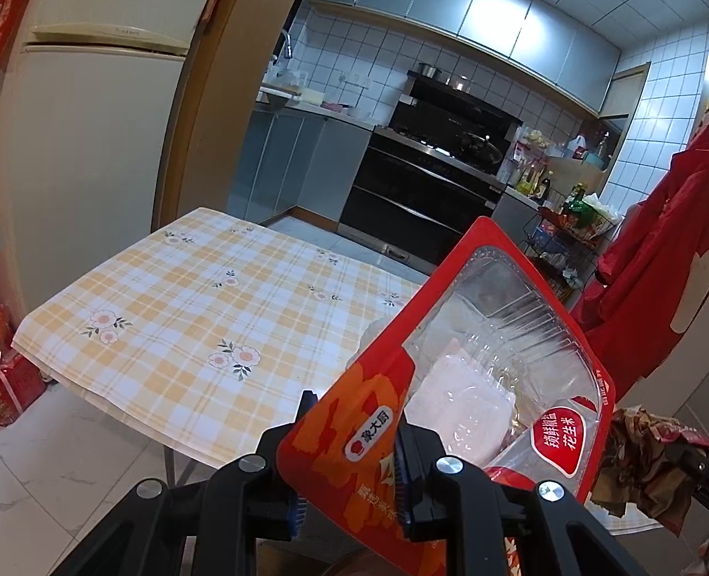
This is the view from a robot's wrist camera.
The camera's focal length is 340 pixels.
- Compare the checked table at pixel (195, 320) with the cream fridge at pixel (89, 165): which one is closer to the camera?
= checked table
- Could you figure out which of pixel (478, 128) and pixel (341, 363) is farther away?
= pixel (478, 128)
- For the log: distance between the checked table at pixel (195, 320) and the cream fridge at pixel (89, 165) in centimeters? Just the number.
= 50.6
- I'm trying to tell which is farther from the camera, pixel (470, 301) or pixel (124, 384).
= pixel (124, 384)
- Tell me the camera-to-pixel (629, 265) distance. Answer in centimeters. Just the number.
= 74.4
